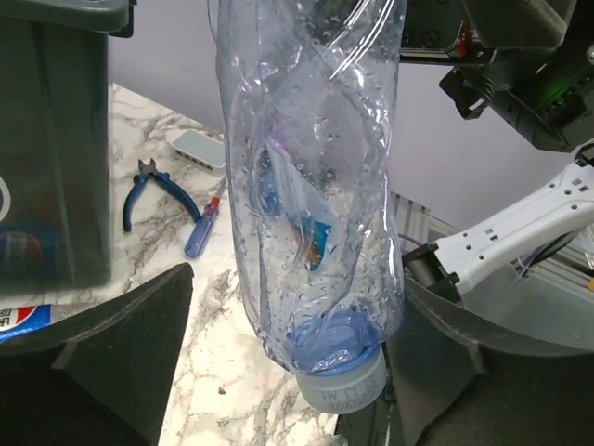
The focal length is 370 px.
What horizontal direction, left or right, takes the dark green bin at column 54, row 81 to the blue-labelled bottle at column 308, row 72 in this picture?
right
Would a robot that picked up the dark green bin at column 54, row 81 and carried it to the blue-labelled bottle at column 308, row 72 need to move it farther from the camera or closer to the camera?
closer
